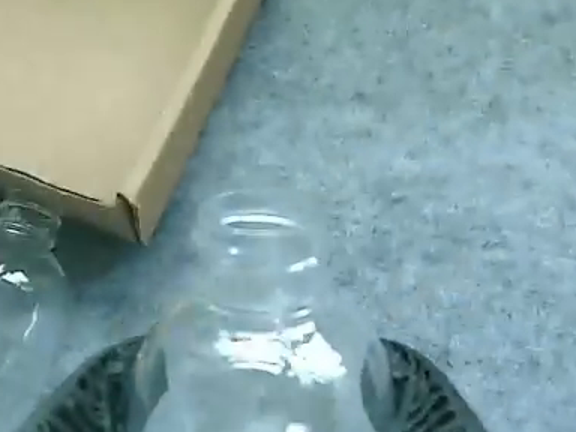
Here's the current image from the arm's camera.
Is the point at (335,255) at less than 49 cm from the camera? Answer: yes
Is the point at (57,300) at less than 51 cm from the camera? Answer: yes
Is the point at (35,296) at less than 10 cm from the camera? Answer: no
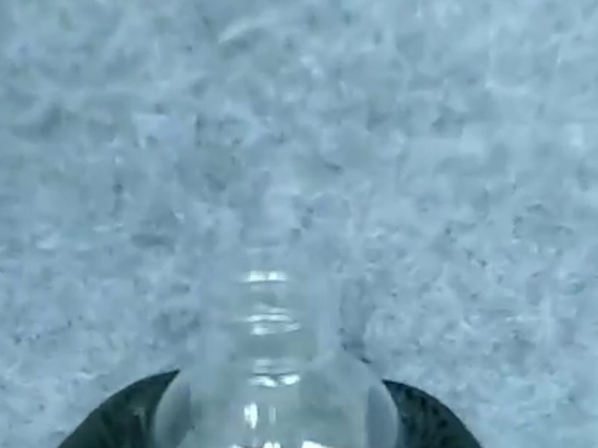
Is the point at (567,438) at less than 18 cm from the camera? Answer: yes
Is the point at (352,15) at less than 5 cm from the camera? Answer: no
Is the point at (207,277) at less than 6 cm from the camera? Answer: no
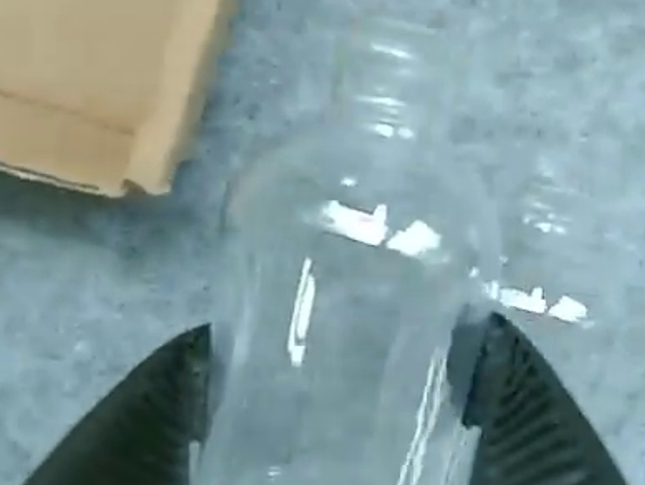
Is the point at (407,118) at less than 10 cm from the camera? Answer: no
Is the point at (587,138) at less than 8 cm from the camera? Answer: no
Is the point at (311,67) at less than 7 cm from the camera? Answer: no
